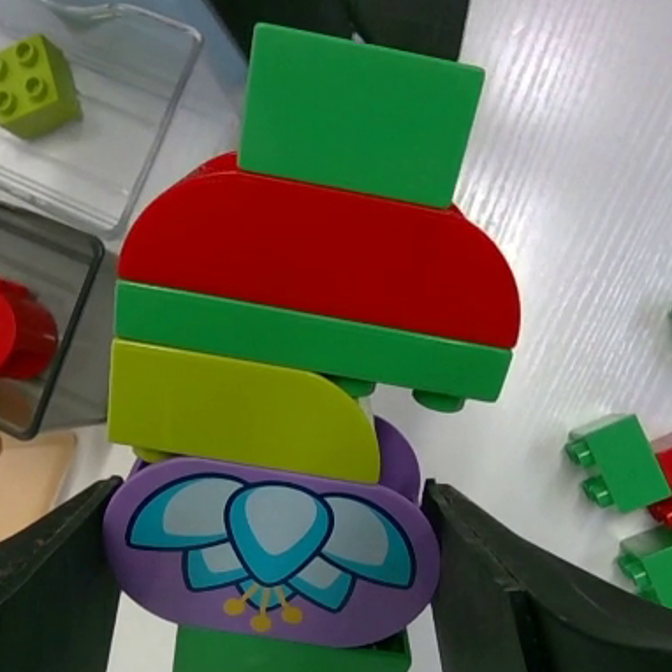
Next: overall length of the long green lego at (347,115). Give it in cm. It's about 3.2 cm long.
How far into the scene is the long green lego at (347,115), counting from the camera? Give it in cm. 10.0 cm.
